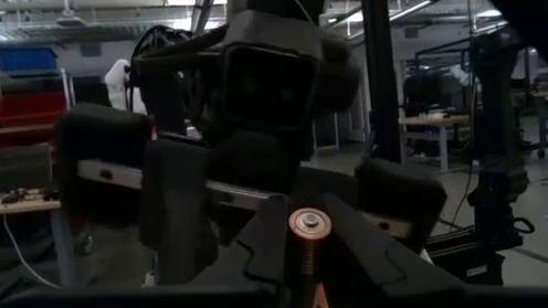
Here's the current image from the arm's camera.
**What's the depth to the battery at (306, 237) (m)? Leave out the unit.**
0.08

**What's the depth to pixel (254, 267) (m)? Leave out the unit.**
0.06

**What's the depth to pixel (414, 77) (m)? Leave out the unit.**
5.33

**What's the depth to pixel (527, 206) (m)? Leave out the unit.**
3.35

